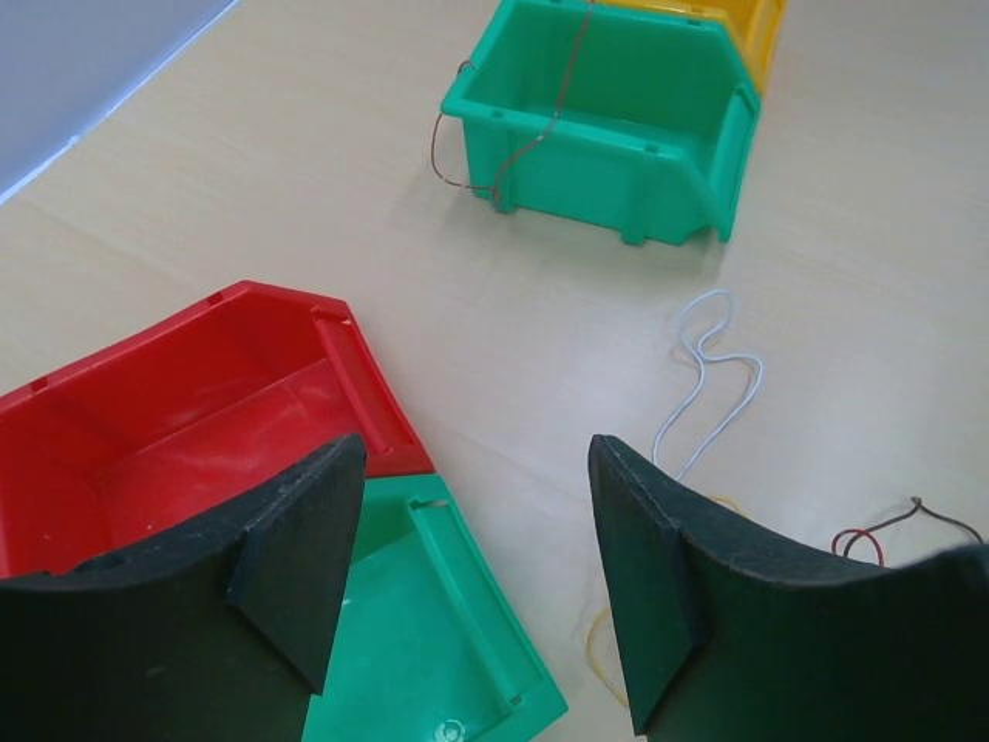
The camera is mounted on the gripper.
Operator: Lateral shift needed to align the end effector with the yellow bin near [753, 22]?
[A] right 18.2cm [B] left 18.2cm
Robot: A
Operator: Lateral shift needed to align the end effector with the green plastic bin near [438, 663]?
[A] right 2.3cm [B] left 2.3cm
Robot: B
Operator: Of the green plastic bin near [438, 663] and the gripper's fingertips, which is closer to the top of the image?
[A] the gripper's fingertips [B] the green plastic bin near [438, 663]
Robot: A
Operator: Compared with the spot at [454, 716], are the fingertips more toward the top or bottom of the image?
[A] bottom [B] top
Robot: B
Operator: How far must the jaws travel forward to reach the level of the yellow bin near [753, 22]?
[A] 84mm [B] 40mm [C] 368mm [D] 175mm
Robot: C
